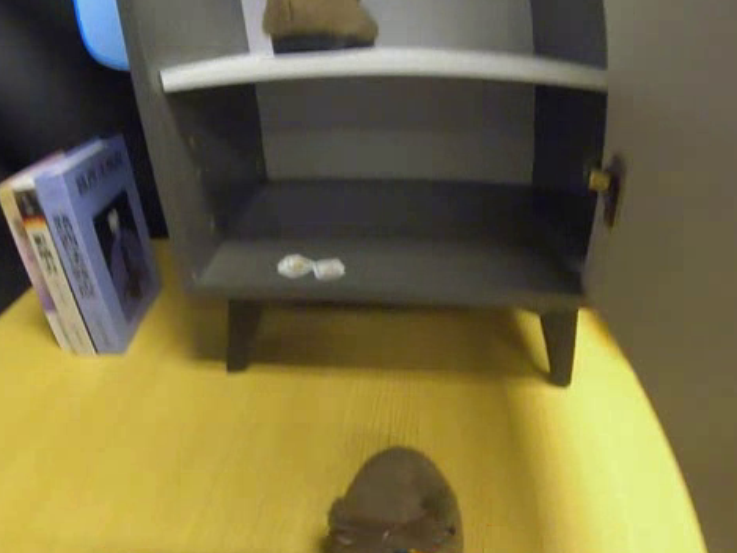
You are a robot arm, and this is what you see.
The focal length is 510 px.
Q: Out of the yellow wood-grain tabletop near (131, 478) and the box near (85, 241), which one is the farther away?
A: box
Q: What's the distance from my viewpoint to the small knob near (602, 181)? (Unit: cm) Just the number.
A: 36.8
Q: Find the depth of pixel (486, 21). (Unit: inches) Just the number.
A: 21.3
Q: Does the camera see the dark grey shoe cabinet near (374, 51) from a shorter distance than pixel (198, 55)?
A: yes
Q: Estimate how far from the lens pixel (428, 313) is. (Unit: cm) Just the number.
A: 61.6
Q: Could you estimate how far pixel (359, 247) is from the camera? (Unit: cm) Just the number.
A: 51.6
